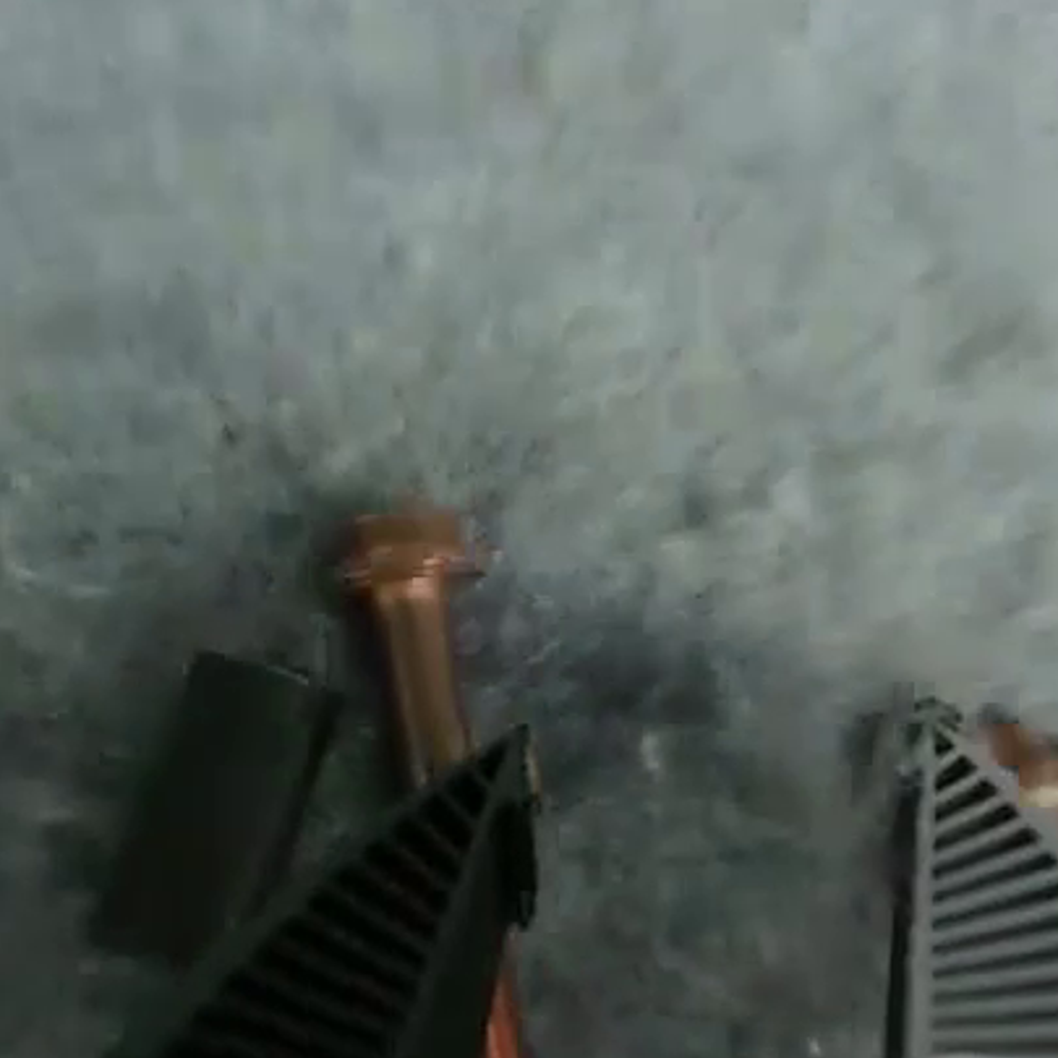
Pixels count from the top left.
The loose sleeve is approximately 0.02 m in width.
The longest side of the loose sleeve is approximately 0.03 m.
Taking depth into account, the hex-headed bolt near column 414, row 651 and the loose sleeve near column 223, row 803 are 0.03 m apart.
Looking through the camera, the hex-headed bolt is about 0.14 m away.
